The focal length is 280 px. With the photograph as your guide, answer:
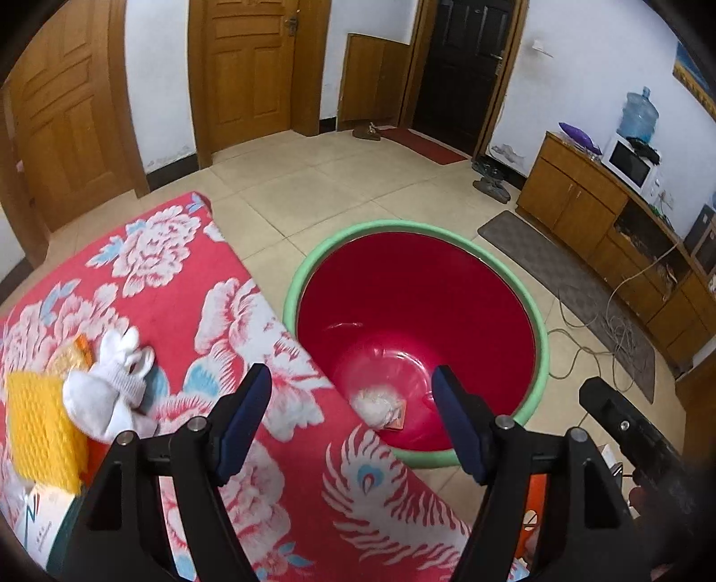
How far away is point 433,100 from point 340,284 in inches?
102.59

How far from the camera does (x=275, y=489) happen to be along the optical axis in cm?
12.3

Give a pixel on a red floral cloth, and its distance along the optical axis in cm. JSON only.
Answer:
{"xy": [210, 322], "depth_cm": 18.6}

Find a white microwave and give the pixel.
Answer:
[628, 168]

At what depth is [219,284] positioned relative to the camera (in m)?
0.210

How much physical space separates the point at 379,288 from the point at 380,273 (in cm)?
3.0

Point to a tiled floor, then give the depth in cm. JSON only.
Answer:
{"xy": [340, 178], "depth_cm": 144.5}

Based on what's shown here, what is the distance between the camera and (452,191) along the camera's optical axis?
1.526 m

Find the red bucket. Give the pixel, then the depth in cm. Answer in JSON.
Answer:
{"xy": [416, 313], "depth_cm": 39.4}

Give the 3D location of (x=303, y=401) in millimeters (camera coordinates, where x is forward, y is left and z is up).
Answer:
(160, 32, -65)

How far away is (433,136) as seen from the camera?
2.254m

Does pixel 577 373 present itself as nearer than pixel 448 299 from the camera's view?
No

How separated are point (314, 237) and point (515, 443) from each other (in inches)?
43.24

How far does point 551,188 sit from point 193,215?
169.4 centimetres

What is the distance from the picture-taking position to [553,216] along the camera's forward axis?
1264mm

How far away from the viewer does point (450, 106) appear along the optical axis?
193.1 centimetres

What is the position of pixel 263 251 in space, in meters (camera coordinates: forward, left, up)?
(1.018, 0.351, 0.173)

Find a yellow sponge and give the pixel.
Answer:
[43,429]

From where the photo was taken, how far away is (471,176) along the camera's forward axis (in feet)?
5.752

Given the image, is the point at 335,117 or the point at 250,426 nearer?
the point at 250,426

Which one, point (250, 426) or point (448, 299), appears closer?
point (250, 426)

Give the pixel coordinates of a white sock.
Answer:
(107, 385)

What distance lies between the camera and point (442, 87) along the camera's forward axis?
73.42 inches
